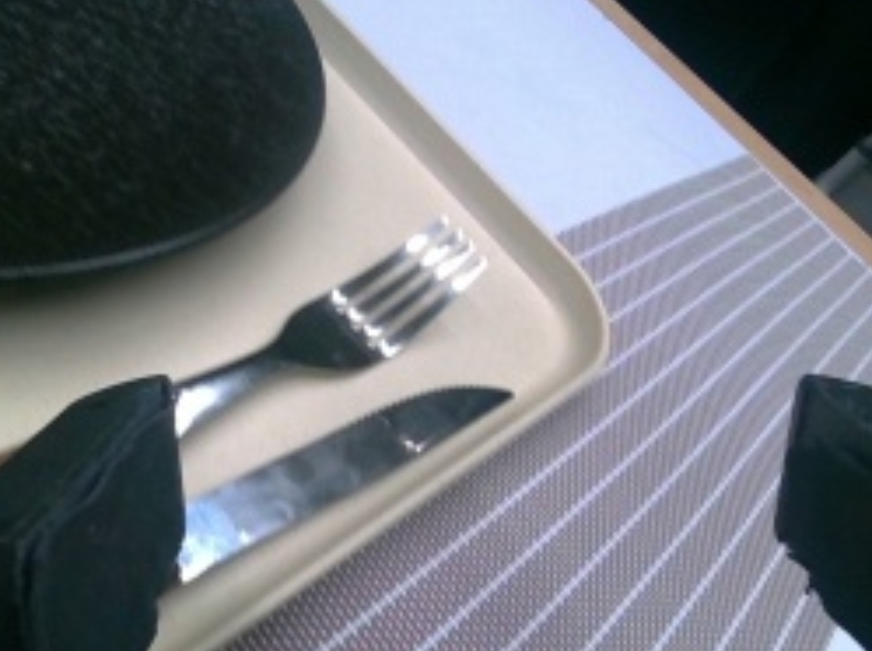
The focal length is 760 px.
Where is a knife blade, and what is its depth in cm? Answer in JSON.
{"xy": [313, 477], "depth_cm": 16.8}
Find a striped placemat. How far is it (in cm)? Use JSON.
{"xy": [576, 635], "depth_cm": 18.2}
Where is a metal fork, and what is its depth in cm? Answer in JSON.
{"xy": [355, 327], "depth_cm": 20.2}
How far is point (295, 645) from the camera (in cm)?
15.1
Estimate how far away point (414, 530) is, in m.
0.179
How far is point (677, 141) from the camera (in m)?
0.377
